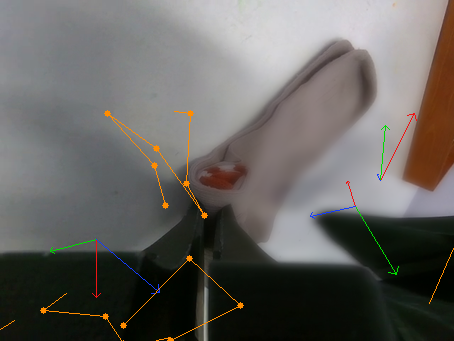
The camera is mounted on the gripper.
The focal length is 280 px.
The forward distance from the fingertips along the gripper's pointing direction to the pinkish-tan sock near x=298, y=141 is 7.0 cm.
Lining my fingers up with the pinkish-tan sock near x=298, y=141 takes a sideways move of 5.9 cm to the right.
